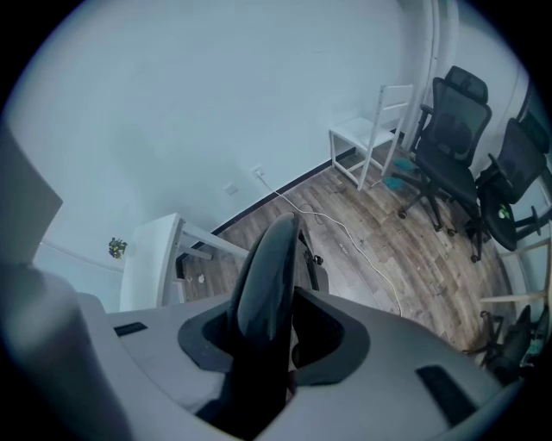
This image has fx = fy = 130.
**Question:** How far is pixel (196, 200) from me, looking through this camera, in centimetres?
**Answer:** 93

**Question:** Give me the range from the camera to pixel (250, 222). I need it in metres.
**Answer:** 1.28

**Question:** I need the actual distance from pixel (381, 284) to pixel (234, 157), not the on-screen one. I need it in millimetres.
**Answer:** 1375

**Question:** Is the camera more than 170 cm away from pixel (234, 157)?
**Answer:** No

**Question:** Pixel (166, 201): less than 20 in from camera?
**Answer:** No

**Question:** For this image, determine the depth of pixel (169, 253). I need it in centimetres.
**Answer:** 42

